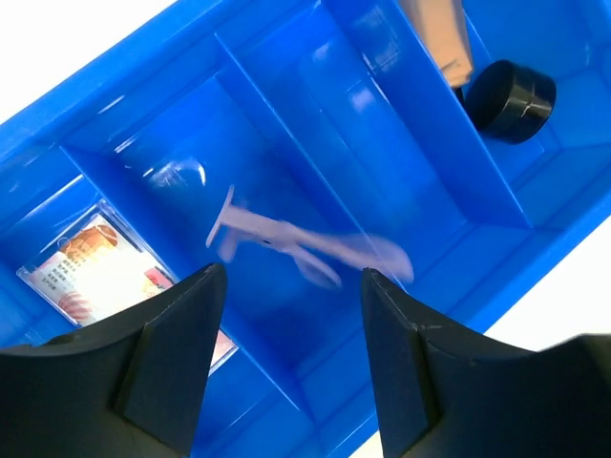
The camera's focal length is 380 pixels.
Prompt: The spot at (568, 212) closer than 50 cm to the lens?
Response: Yes

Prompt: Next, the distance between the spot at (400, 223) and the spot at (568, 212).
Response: Approx. 9.5 cm

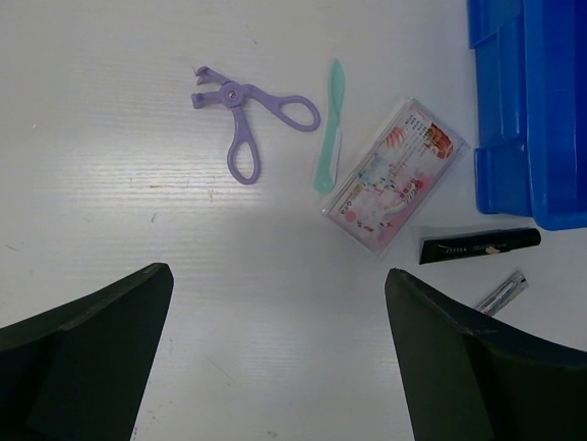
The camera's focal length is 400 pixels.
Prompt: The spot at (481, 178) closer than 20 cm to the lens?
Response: No

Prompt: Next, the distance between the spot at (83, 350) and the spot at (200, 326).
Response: Approx. 25.4 cm

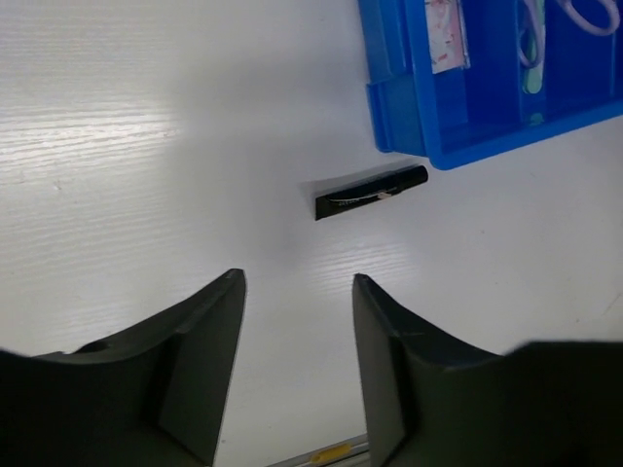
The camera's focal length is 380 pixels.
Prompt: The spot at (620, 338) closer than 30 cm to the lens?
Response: No

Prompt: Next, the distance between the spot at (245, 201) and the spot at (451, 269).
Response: Approx. 20.7 cm

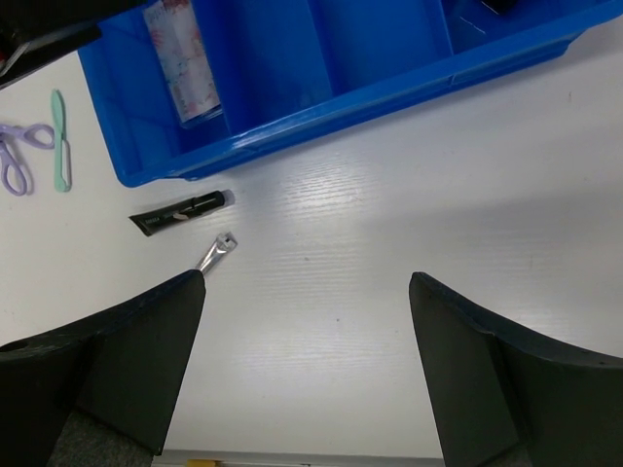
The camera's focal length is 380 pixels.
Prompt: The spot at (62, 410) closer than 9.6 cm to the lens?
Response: Yes

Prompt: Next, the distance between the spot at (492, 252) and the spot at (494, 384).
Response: Approx. 25.6 cm

